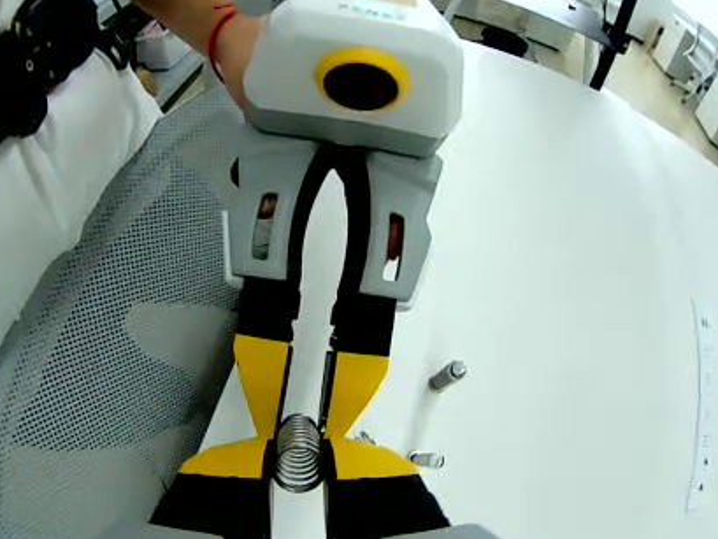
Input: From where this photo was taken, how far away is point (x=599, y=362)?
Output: 329 mm.
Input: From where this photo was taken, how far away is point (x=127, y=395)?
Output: 242 mm.
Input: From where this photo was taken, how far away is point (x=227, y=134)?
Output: 299 mm.
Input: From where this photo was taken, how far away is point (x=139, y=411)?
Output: 250 mm.
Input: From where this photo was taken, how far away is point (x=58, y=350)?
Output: 193 mm.
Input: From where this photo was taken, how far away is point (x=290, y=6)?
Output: 85 mm.
